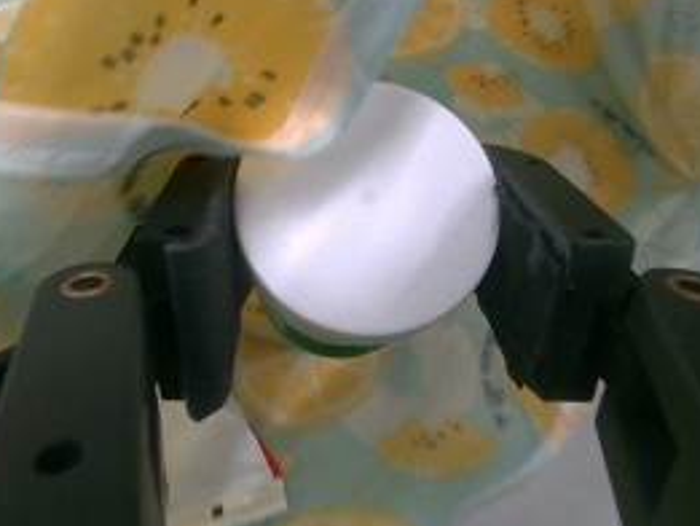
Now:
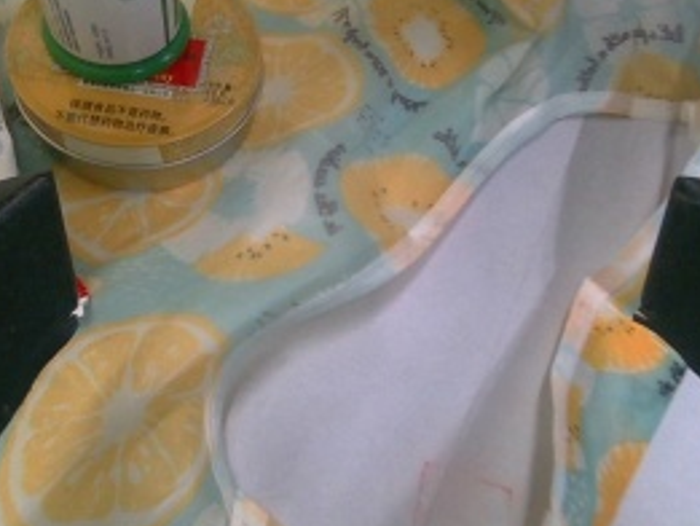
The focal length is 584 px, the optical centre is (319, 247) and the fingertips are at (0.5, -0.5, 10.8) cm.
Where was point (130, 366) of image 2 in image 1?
out of view
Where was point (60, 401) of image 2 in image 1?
out of view
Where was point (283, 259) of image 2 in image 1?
[458, 452]
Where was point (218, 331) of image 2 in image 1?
out of view
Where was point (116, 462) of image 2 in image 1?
out of view
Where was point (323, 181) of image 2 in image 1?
[488, 366]
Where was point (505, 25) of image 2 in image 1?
[654, 159]
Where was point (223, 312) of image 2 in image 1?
[413, 514]
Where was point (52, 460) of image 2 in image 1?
out of view
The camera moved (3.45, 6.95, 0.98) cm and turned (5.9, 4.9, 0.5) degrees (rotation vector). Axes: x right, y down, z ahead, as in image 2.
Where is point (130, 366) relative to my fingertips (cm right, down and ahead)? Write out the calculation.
In image 1: out of view, so can't triangulate
Depth ≈ 12.8 cm
Right of the camera = (x − centre x) × depth ÷ focal length = (130 − 319) × 12.8 ÷ 584 = -4.1 cm
Down from the camera = (y − centre y) × depth ÷ focal length = (366 − 247) × 12.8 ÷ 584 = 2.6 cm
From the fingertips = (right, down, depth) − fingertips = (-4.1, 2.6, 12.8) − (0.5, -0.5, 10.8) = (-4.6, 3.1, 2.0) cm
Between the fingers? no
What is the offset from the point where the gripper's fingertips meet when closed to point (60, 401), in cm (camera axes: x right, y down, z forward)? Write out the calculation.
In image 1: out of view, so can't triangulate
Depth ≈ 12.4 cm
Right of the camera = (x − centre x) × depth ÷ focal length = (60 − 319) × 12.4 ÷ 584 = -5.5 cm
Down from the camera = (y − centre y) × depth ÷ focal length = (401 − 247) × 12.4 ÷ 584 = 3.3 cm
From the fingertips = (right, down, depth) − fingertips = (-5.5, 3.3, 12.4) − (0.5, -0.5, 10.8) = (-6.0, 3.8, 1.6) cm
Between the fingers? no
